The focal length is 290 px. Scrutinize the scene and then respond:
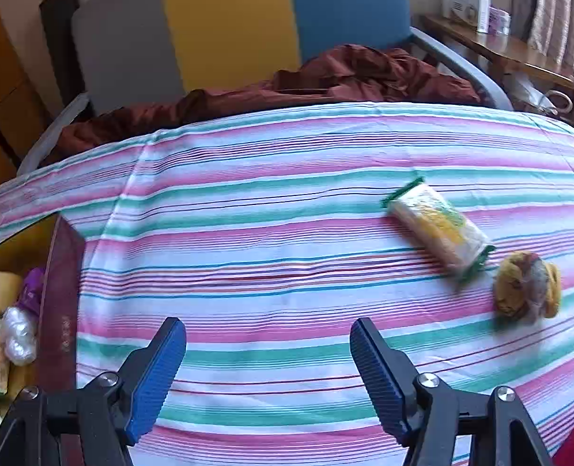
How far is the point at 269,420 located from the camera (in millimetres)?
165

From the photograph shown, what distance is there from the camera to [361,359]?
101 millimetres

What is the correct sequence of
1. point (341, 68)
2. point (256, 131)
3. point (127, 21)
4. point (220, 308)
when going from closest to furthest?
point (220, 308)
point (256, 131)
point (341, 68)
point (127, 21)

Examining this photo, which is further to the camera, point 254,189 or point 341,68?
point 341,68

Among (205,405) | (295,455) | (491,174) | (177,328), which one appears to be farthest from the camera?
(491,174)

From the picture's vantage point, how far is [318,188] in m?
0.296

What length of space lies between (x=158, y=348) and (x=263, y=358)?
125 millimetres

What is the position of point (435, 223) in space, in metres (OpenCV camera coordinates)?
(0.132, -0.009, 0.234)

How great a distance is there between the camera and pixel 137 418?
5.7 cm

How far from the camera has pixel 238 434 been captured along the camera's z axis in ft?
0.522

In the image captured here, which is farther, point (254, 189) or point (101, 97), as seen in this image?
point (101, 97)

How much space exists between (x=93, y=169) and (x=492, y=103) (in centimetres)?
77.9

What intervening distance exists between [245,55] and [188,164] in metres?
0.621

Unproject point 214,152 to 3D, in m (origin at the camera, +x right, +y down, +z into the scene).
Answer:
(-0.090, -0.103, 0.350)

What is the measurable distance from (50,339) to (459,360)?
12.94 inches

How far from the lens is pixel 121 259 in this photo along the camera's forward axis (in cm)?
26.9

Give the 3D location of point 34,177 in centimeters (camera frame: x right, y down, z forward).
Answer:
(-52.1, -12.4, 42.6)

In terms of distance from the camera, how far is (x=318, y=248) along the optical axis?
25.1 cm

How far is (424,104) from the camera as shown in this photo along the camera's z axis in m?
0.399

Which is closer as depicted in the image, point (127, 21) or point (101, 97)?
point (127, 21)

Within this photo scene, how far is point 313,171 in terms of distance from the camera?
313 millimetres

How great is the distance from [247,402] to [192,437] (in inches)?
1.91

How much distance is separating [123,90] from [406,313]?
1.038 m
